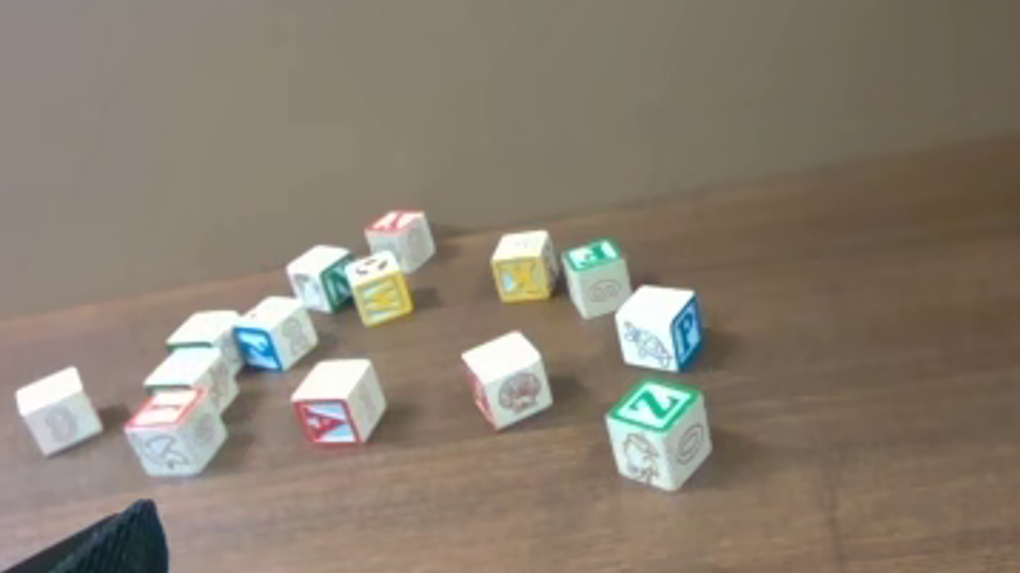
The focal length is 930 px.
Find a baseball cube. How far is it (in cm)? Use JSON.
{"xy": [656, 420], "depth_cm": 37.0}
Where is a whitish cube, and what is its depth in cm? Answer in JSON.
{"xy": [55, 400], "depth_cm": 47.8}
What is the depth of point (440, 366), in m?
0.493
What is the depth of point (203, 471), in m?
0.448
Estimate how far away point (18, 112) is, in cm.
60.4
